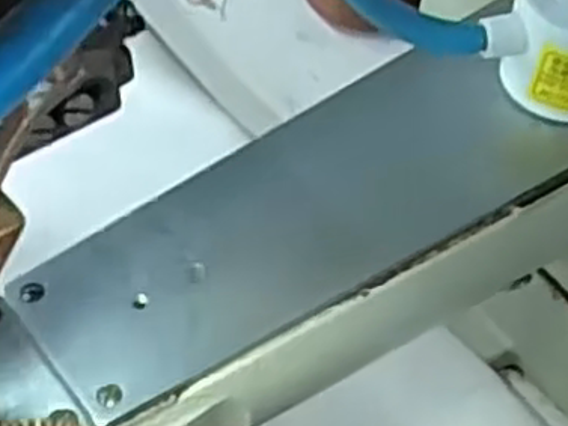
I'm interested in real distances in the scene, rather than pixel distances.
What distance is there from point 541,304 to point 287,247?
0.517 ft

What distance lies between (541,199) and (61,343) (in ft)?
0.412

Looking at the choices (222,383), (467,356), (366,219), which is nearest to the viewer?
(222,383)

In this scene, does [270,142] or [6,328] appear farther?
[270,142]

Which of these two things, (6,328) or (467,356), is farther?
(467,356)

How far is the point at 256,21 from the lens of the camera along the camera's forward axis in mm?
531

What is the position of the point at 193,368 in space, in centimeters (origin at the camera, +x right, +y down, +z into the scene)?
(-2.0, 3.5, 22.8)

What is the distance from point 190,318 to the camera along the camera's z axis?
0.771ft

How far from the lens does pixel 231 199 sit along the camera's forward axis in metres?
0.255

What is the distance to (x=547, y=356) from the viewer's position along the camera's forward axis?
0.384 meters

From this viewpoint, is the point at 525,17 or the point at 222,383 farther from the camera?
the point at 525,17

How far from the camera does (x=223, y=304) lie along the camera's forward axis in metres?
0.237

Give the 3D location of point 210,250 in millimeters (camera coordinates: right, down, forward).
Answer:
(-17, 9, 246)

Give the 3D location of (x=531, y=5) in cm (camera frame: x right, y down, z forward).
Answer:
(6.4, -5.4, 26.3)

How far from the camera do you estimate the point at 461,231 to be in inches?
10.07

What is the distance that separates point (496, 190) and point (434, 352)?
0.435 feet

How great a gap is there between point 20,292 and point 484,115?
12.9cm

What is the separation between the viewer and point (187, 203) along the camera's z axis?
254 millimetres

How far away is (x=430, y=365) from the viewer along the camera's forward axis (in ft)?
1.239

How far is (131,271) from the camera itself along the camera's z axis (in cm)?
24.2

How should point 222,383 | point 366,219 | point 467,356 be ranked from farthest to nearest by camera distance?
point 467,356 → point 366,219 → point 222,383

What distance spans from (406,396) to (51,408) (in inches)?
7.07
